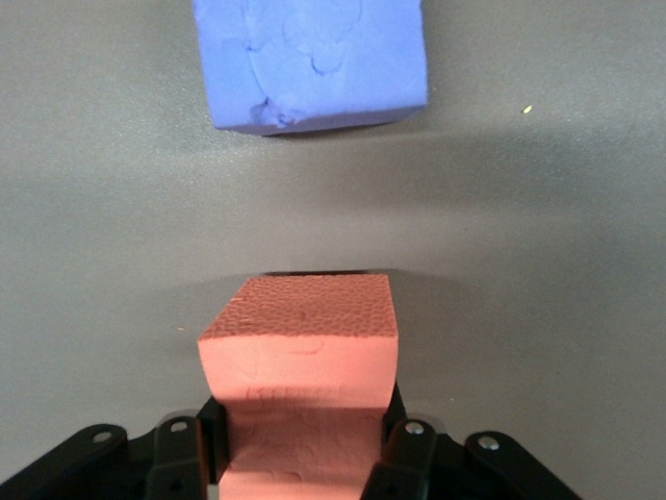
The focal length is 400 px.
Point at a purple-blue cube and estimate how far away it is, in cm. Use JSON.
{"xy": [311, 61], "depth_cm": 11.0}
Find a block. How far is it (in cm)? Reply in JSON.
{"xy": [302, 365], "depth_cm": 12.1}
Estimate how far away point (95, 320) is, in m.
0.20
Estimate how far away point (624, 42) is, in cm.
15.7
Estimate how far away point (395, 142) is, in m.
0.17
